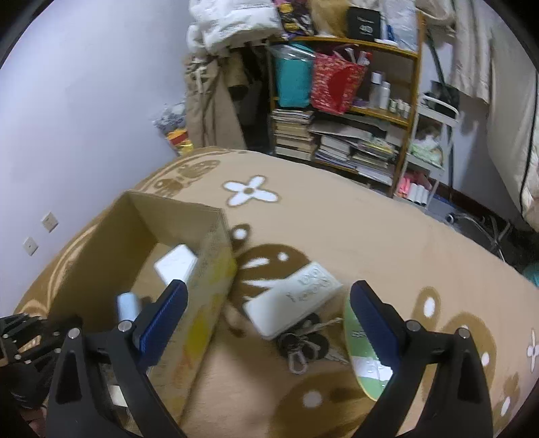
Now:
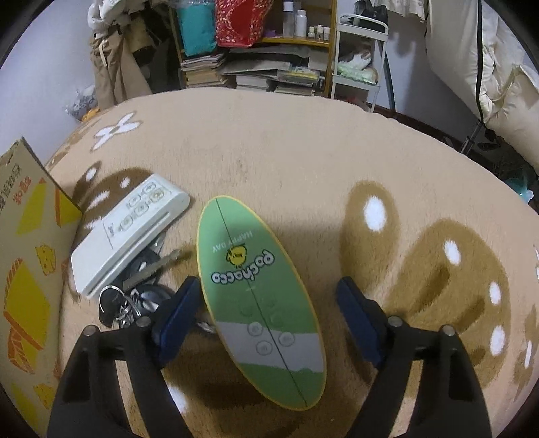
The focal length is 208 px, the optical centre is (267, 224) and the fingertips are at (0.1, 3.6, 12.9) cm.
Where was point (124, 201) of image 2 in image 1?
[295, 277]
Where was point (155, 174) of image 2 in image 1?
[316, 263]
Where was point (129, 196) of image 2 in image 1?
[299, 275]
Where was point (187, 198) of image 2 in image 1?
[341, 286]
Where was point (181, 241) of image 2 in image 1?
[334, 311]
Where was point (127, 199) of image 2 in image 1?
[297, 276]
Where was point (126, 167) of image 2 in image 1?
[280, 242]
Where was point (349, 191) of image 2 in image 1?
[419, 293]
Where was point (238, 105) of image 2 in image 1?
[358, 206]
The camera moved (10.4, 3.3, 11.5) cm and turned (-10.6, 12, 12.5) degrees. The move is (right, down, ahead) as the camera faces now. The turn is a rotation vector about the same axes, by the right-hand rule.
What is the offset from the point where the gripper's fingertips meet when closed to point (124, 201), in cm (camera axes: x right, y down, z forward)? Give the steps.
Same point in image 1: (295, 277)
Lens distortion: too large to triangulate
Depth ~ 13.5 cm
Right of the camera ~ -11.3 cm
Down from the camera ~ -1.8 cm
From the fingertips = (right, down, depth) - fingertips = (-11.3, -1.8, 13.5) - (0.1, 3.6, 12.9) = (-11.4, -5.4, 0.6) cm
Between the fingers? no
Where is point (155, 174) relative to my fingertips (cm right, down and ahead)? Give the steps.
Same point in image 1: (316, 263)
Lens distortion: too large to triangulate
Depth ~ 15.0 cm
Right of the camera ~ -9.2 cm
Down from the camera ~ -4.1 cm
From the fingertips = (right, down, depth) - fingertips = (-9.2, -4.1, 15.0) - (0.1, 3.6, 12.9) = (-9.3, -7.7, 2.1) cm
Between the fingers? no
